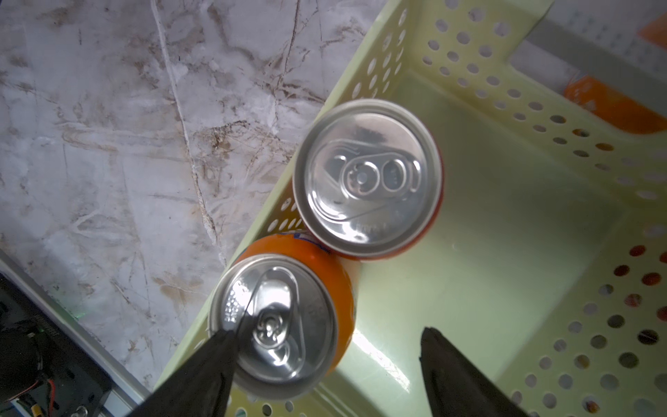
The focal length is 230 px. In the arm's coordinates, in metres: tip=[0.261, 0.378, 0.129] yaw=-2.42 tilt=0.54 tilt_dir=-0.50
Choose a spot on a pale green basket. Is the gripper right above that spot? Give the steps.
Pale green basket: pixel (552, 206)
Going straight down, the gripper lands at: (330, 341)
Gap right in the picture ~ 0.147 m
Gap up in the picture ~ 0.055 m
Picture right, in the arm's axes = (cos(yaw), sin(yaw)) = (cos(-2.42), sin(-2.42)) = (-0.751, -0.661)
Picture up, in the arm's axes = (-sin(yaw), cos(yaw)) = (0.661, -0.751)
Move = gap right * picture right + gap up * picture up = 0.147 * (-0.751, -0.661) + 0.055 * (0.661, -0.751) = (-0.074, -0.138) m
New position = tip + move = (0.261, 0.378) + (-0.074, -0.138) = (0.187, 0.240) m
Length of the move = sqrt((-0.074)**2 + (-0.138)**2) = 0.157 m
Lined up (within 0.02 m)? 0.157 >= 0.02, so no
